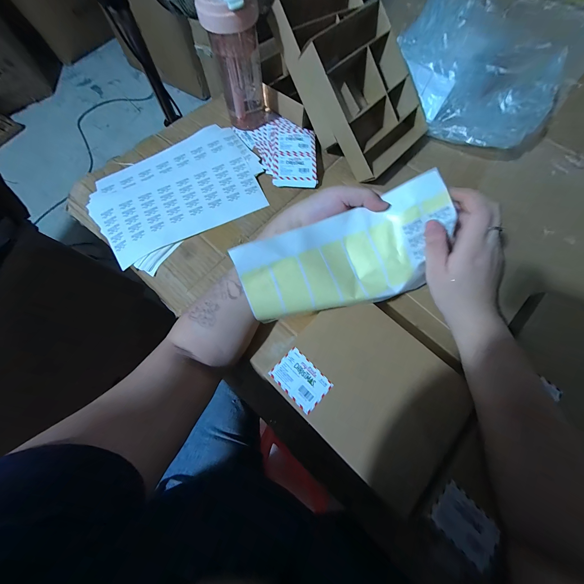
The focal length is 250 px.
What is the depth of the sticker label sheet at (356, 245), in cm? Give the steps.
Opposite edges: (246, 298), (456, 214)
Physical size ≈ 25.8 cm
Apparent size = √((456 - 246)² + (298 - 214)²) = 226 px
Distance from the camera = focal length × physical size / apparent size = 250 × 25.8 / 226 = 28.5 cm
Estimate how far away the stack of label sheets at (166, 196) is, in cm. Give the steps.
Opposite edges: (99, 229), (257, 158)
Physical size ≈ 29.8 cm
Apparent size = √((257 - 99)² + (229 - 158)²) = 173 px
Distance from the camera = focal length × physical size / apparent size = 250 × 29.8 / 173 = 43.1 cm
